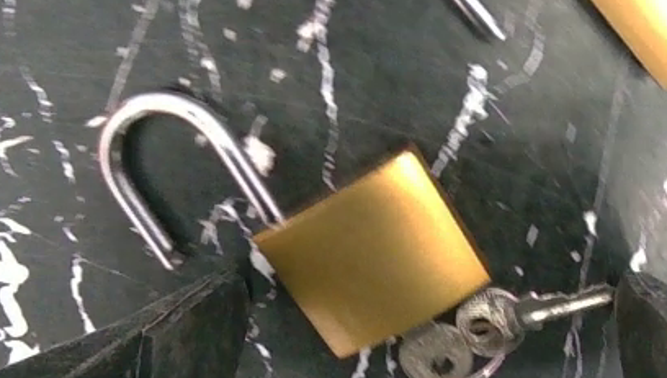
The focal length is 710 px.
Input: Camera-to-pixel (402,337) range? Give it in centimeters. Leave out the unit.
Output: 15.6
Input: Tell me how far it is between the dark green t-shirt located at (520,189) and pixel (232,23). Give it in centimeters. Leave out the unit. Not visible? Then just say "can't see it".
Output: can't see it
Input: Locate a brass padlock with one point. Not visible? Then just say "can't see it".
Output: (371,249)
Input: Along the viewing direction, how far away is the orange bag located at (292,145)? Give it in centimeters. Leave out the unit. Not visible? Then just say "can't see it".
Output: can't see it
Input: Find the depth of pixel (190,36). Give it in centimeters. Leave out the unit.
Output: 14.2
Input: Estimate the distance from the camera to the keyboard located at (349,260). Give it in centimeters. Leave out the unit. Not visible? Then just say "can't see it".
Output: can't see it
